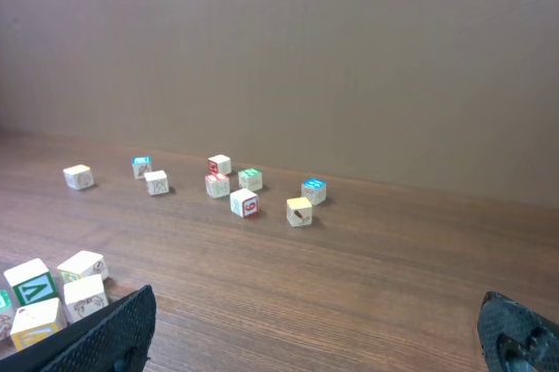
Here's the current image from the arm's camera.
Operator: How far left or right of the fingertips is the yellow-faced cube @ (298,206), in cm? Just the number. Count right as positive.
Robot: -3.0
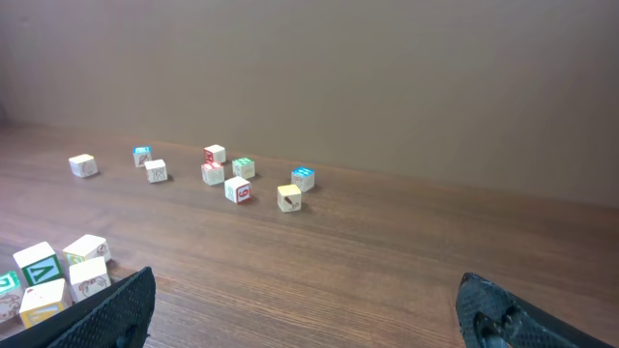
Operator: How far left or right of the fingertips is the yellow-faced cube @ (288,192), in cm? Just the number. Use signs: + is right.
Robot: -3.0
